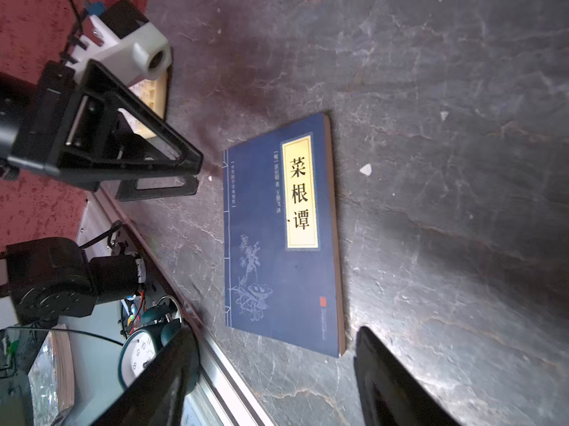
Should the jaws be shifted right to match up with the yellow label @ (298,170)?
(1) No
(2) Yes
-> 2
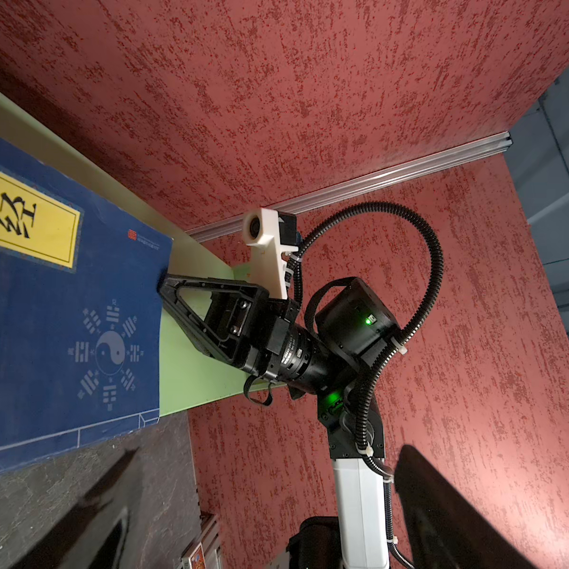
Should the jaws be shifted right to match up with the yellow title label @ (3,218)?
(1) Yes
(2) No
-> 2
